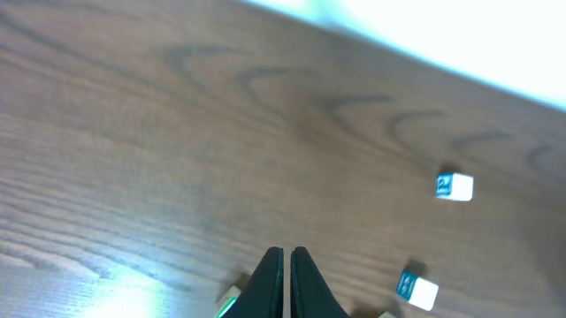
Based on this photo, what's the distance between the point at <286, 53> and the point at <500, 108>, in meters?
Estimated: 0.330 meters.

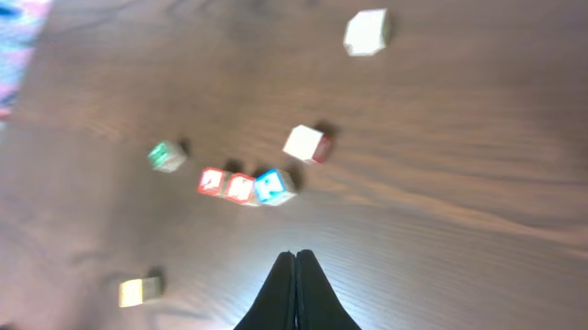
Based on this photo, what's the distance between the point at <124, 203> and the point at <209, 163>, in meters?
Estimated: 0.178 meters.

